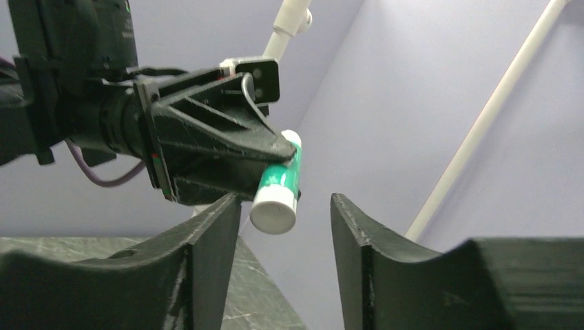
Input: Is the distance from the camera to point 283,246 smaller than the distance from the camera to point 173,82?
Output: no
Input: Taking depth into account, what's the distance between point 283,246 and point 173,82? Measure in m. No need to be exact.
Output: 0.76 m
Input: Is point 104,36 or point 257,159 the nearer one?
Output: point 257,159
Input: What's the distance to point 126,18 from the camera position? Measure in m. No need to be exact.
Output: 0.22 m
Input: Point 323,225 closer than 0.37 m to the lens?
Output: no
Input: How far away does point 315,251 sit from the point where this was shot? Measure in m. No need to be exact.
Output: 0.81 m
